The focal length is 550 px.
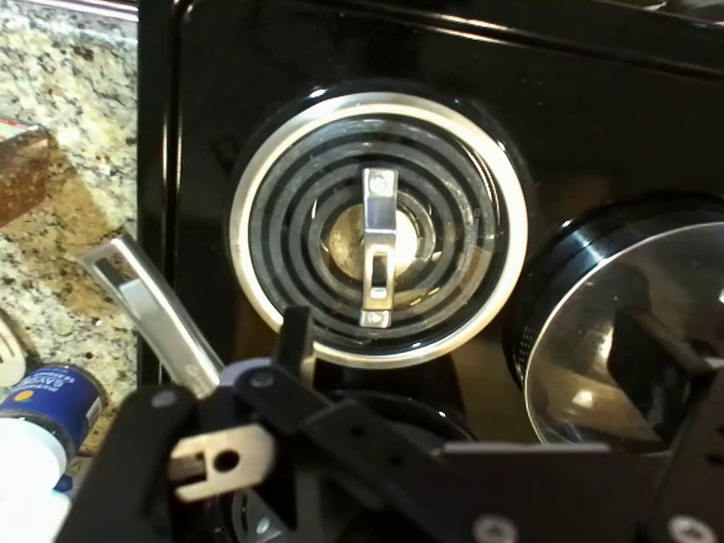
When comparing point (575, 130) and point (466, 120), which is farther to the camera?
point (575, 130)

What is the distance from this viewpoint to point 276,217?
0.330 metres

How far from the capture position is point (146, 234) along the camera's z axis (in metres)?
0.335

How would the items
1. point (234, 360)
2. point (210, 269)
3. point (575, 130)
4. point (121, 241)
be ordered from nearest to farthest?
point (121, 241), point (575, 130), point (210, 269), point (234, 360)

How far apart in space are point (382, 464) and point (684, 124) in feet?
1.078

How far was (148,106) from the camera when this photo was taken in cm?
30.5

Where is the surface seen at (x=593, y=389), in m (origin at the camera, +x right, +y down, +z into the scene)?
(0.176, 0.090, 0.422)

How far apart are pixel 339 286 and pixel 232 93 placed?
0.427 feet

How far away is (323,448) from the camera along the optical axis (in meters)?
0.089

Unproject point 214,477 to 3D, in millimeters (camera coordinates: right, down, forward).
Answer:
(-30, 42, 112)

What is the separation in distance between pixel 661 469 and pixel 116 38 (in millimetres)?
373

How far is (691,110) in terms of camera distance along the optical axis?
0.322m

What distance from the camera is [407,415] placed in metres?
0.394

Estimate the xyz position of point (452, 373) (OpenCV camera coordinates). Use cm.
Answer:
(6.7, 7.6, 41.1)

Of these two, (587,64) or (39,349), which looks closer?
(587,64)

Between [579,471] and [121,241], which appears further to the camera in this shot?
[121,241]

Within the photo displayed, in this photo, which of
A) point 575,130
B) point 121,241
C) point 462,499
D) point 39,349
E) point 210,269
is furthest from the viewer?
point 39,349

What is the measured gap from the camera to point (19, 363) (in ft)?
1.433

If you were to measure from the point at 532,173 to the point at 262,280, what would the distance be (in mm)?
179

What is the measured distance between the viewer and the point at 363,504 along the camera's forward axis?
0.087m

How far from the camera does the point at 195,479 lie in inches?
4.33

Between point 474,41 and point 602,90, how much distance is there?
8.1cm

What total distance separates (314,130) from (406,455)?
249 mm
